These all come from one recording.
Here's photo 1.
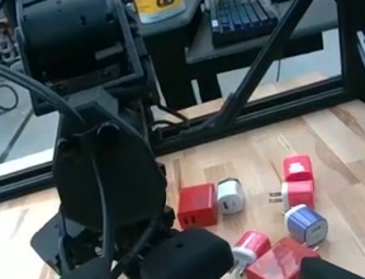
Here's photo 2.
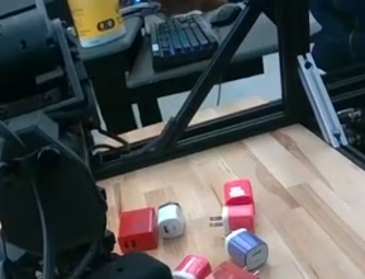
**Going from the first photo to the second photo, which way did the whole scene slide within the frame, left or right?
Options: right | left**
left

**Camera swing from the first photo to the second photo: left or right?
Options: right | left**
right

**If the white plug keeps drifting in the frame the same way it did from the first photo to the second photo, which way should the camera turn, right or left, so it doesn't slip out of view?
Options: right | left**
left

